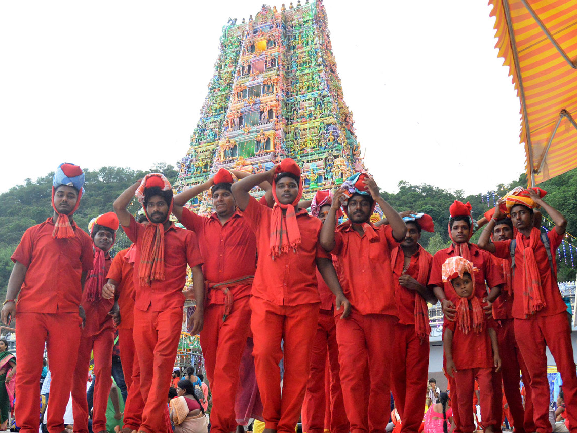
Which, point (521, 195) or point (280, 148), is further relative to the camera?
point (280, 148)

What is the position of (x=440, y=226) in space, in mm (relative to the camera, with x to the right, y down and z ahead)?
(9816, 667, 35626)

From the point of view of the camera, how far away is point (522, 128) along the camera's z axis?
5.70m

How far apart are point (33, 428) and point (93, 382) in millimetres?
1459

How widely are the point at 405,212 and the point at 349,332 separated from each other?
1565mm

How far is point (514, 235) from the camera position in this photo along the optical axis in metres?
5.58

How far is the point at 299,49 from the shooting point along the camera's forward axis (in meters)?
26.4

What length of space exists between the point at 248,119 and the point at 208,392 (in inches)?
604

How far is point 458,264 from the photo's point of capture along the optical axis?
4.73 metres

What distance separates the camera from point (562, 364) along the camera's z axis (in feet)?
14.3

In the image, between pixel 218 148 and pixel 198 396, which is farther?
pixel 218 148

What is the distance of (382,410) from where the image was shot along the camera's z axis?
3961 mm

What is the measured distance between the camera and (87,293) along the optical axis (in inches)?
208

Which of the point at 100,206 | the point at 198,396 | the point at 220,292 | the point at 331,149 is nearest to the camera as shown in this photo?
the point at 220,292

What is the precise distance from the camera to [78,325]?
15.2ft

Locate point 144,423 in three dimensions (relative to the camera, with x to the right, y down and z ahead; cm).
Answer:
(-97, 139, 374)

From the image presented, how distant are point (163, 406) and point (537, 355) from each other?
117 inches

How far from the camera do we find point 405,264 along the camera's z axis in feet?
16.9

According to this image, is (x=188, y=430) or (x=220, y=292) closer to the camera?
(x=220, y=292)

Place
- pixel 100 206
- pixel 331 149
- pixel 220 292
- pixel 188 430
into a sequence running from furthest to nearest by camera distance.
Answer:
pixel 100 206 > pixel 331 149 > pixel 188 430 > pixel 220 292

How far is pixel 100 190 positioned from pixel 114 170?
4351mm

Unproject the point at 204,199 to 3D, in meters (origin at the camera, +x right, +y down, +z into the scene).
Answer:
(-3.65, -0.76, 24.10)

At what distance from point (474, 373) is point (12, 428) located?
6504mm
